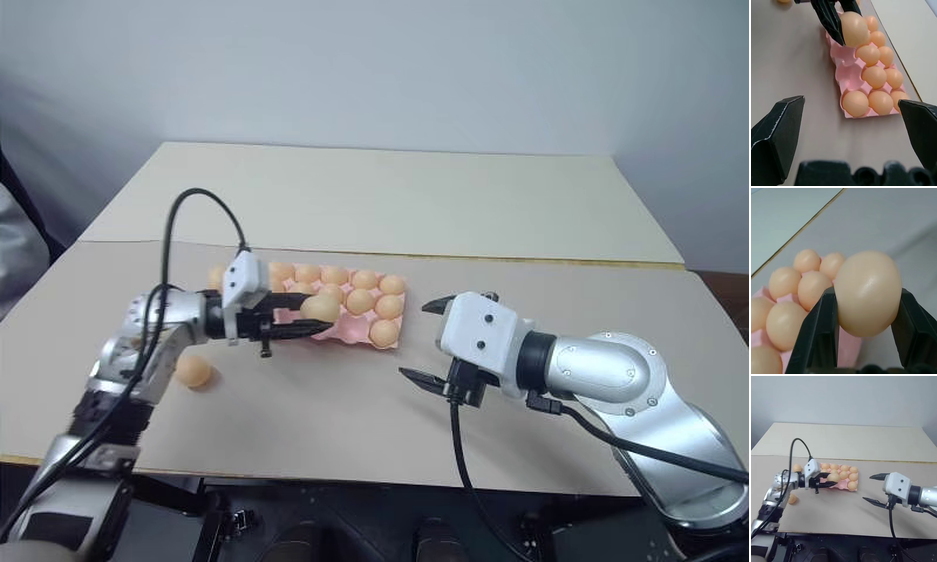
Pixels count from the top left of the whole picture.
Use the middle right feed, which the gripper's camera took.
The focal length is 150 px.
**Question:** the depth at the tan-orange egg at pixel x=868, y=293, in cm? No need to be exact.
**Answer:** about 7 cm

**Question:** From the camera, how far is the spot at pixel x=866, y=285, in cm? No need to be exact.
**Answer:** about 7 cm

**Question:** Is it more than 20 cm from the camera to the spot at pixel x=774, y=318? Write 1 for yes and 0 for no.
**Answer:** 0

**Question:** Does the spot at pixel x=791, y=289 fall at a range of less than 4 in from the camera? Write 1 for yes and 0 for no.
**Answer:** 0

